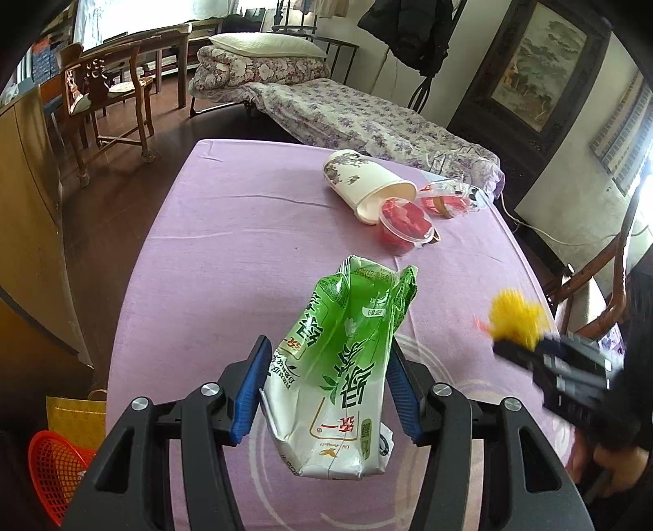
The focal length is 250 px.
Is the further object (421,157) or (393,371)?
(421,157)

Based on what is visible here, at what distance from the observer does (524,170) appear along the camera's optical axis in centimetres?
92.6

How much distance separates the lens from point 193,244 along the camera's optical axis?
18.3cm

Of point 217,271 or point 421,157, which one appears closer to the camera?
point 217,271

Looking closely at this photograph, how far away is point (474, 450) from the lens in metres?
0.134

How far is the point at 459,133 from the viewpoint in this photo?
3.543 feet

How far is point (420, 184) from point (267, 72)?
1.241 m

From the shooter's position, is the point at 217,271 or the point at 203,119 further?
the point at 203,119

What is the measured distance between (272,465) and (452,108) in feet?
5.693

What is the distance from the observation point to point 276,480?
0.352 feet

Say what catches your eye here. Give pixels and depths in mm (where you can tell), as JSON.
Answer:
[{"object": "white floral bin", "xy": [367, 184], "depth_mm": 214}, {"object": "orange basket", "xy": [53, 470]}, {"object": "red plastic cup", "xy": [404, 227], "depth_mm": 206}, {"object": "yellow foam net", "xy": [516, 313]}, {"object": "yellow bag", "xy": [78, 417]}, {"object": "purple tablecloth", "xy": [245, 213], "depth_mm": 214}]

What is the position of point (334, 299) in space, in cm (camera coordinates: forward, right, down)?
(12.6, 0.3, 1.1)

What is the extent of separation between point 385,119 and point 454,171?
1.916 feet

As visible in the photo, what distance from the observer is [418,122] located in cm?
102.9

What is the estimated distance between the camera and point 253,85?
2.964 ft

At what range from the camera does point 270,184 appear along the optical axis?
245 mm

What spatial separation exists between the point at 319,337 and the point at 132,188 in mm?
1226

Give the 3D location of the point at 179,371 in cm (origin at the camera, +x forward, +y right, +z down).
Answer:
(12.9, -9.3, 5.8)
